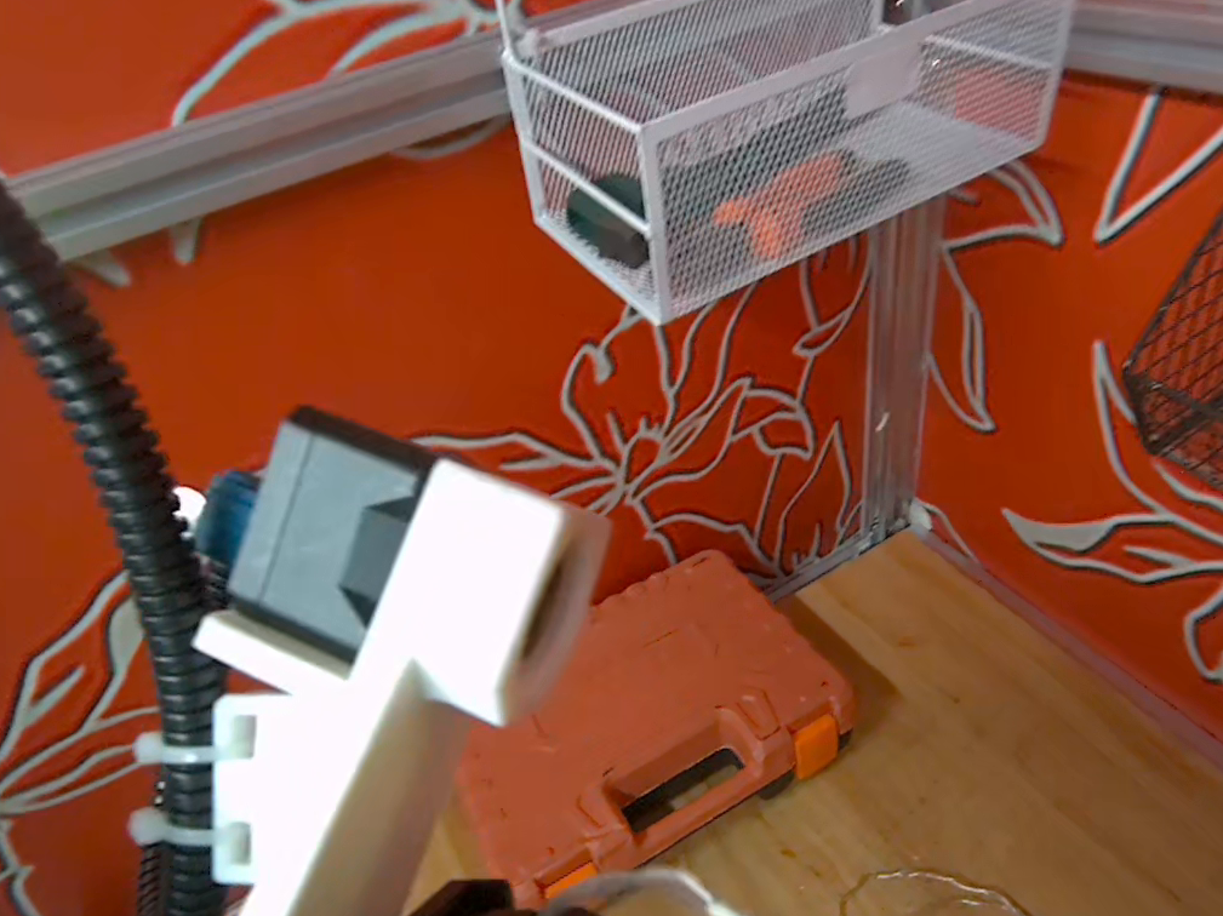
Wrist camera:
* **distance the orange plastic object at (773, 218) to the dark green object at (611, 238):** 8.5 centimetres.
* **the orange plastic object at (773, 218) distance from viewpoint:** 37.5 centimetres.
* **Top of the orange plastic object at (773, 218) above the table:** 37.6 centimetres.
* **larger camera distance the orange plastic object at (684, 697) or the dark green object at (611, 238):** The orange plastic object.
